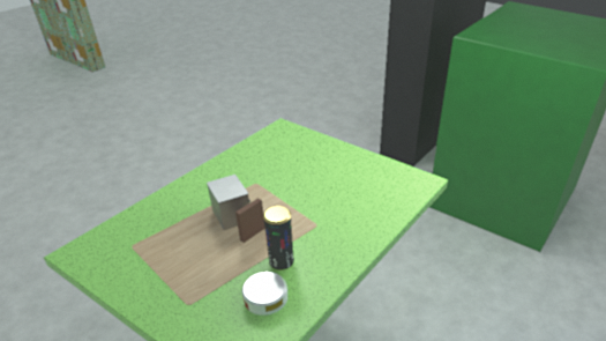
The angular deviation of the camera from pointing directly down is 56°.
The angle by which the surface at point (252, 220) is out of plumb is 0°.
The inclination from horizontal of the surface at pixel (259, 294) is 0°.
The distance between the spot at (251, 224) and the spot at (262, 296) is 208 mm.
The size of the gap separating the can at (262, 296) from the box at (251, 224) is 129 mm.
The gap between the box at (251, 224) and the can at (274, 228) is 78 mm.
